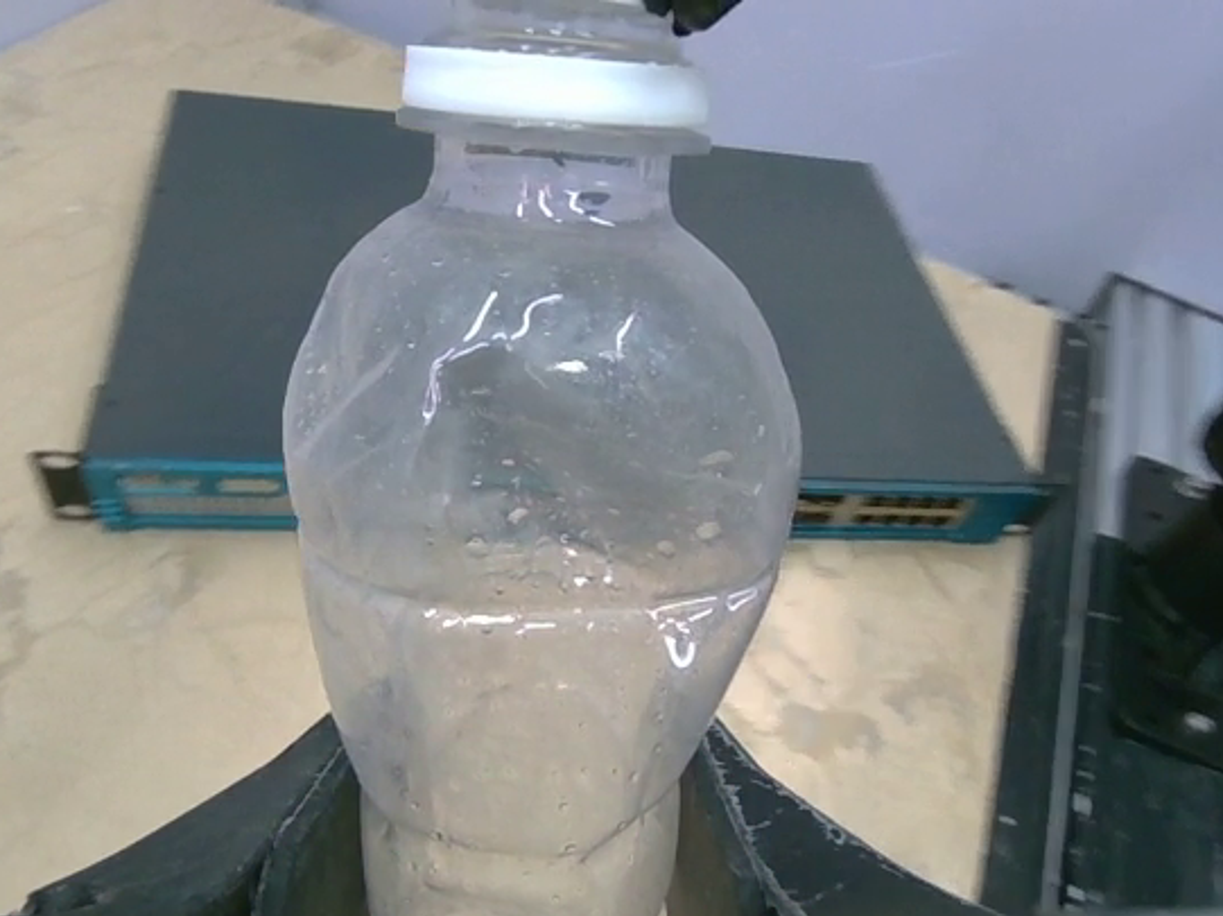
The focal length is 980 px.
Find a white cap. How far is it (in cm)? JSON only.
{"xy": [541, 89], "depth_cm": 8.5}
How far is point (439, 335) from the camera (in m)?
0.09
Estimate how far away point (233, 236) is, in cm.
49.1
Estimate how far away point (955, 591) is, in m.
0.49
